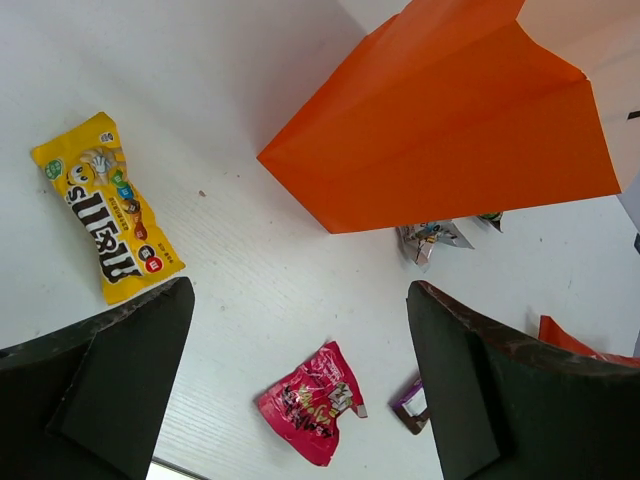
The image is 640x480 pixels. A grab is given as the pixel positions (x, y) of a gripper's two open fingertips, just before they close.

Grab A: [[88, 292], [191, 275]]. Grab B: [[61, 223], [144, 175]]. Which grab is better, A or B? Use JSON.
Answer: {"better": "B", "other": "off_balance"}

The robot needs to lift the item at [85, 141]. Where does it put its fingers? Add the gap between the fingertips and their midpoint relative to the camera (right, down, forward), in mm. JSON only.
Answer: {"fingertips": [[60, 225], [151, 190]], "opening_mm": 71, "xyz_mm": [-160, -29, 306]}

